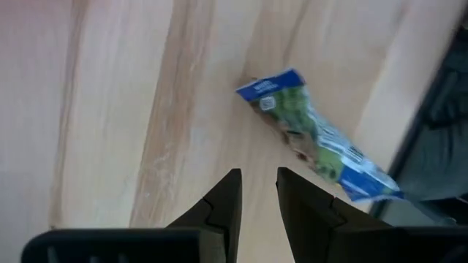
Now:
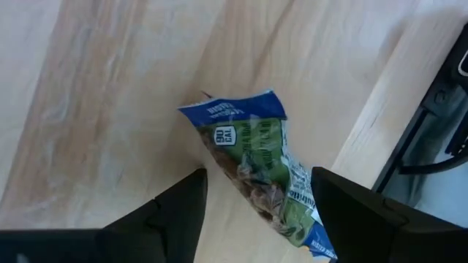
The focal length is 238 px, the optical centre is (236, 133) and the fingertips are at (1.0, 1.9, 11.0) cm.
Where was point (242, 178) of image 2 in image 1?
[282, 130]
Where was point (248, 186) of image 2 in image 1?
[287, 136]
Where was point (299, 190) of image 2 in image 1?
[329, 142]
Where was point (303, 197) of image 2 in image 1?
[333, 147]
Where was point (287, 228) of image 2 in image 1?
[320, 167]
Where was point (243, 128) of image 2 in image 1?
[279, 96]
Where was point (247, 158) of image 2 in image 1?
[284, 116]
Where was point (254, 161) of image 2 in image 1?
[289, 118]
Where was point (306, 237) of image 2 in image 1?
[339, 177]
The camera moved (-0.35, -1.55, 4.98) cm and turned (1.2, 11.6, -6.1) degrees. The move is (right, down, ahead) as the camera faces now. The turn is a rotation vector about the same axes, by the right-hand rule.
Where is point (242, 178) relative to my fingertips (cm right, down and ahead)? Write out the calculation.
In image 1: (282, 130)
Lens distortion: small
With the camera's turn undone = (282, 130) rotated by (-1.2, -11.6, 6.1) degrees = (233, 137)
Disparity in y = 137 - 178 = -41 px
Pixels from centre = 137 - 133 = 4 px
Depth = (focal length * move down - pixels from centre * move ahead) / disparity = (238 * (-1.55) - 4 * 4.98) / (-41) = (-368.9 - 19.92) / (-41) = -388.82 / (-41) = 9.5 cm
Right of the camera = (x - centre x) * depth / focal length = (242 - 236) * 9.5 / 238 = 0.2 cm
Down from the camera = (y - centre y) * depth / focal length = (178 - 133) * 9.5 / 238 = 1.8 cm
Offset = (right, down, depth) - fingertips = (0.2, 1.8, 9.5) - (1.0, 1.9, 11.0) = (-0.8, -0.1, -1.5) cm
Between the fingers? yes
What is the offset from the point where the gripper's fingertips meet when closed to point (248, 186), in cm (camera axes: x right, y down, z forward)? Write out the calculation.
In image 1: (287, 136)
Lens distortion: small
With the camera's turn undone = (287, 136) rotated by (-1.2, -11.6, 6.1) degrees = (237, 144)
Disparity in y = 144 - 186 = -42 px
Pixels from centre = 144 - 133 = 11 px
Depth = (focal length * move down - pixels from centre * move ahead) / disparity = (238 * (-1.55) - 11 * 4.98) / (-42) = (-368.9 - 54.78) / (-42) = -423.68 / (-42) = 10.1 cm
Right of the camera = (x - centre x) * depth / focal length = (248 - 236) * 10.1 / 238 = 0.5 cm
Down from the camera = (y - centre y) * depth / focal length = (186 - 133) * 10.1 / 238 = 2.2 cm
Offset = (right, down, depth) - fingertips = (0.5, 2.2, 10.1) - (1.0, 1.9, 11.0) = (-0.5, 0.3, -0.9) cm
Between the fingers? yes
